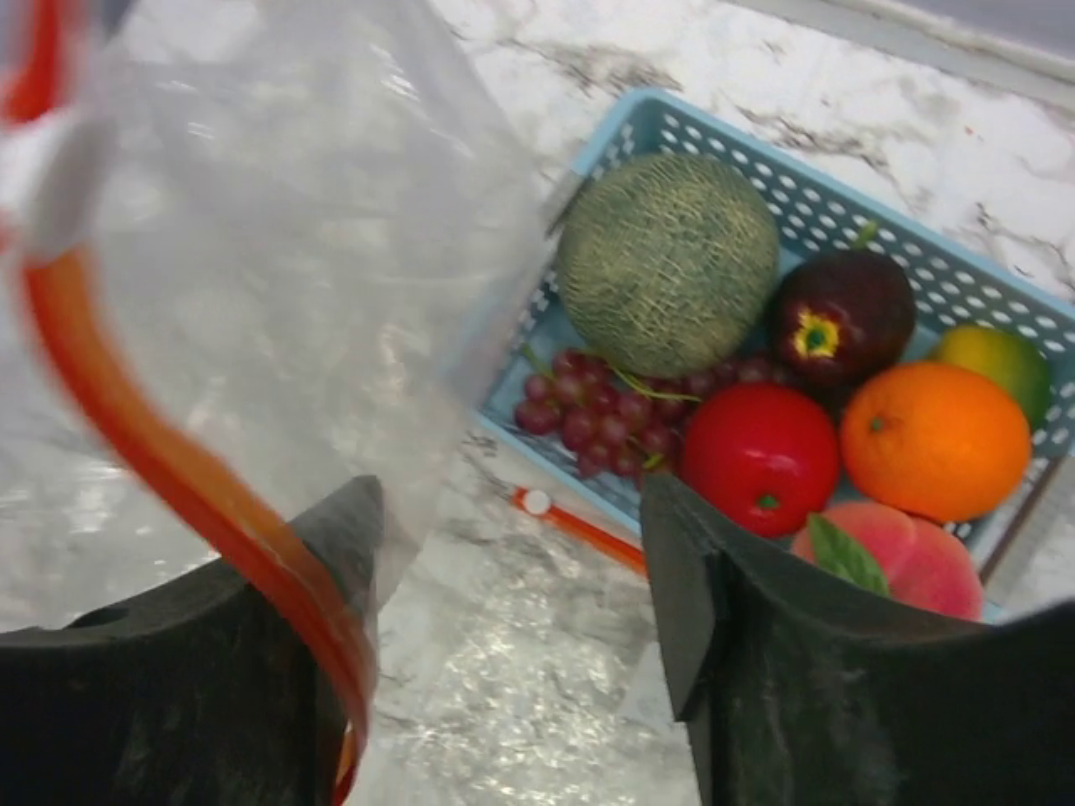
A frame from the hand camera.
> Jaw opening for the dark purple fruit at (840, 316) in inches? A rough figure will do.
3 inches
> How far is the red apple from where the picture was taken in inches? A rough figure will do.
13 inches
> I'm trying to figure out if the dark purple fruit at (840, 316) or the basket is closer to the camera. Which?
The dark purple fruit
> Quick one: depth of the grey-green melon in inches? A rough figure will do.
12 inches
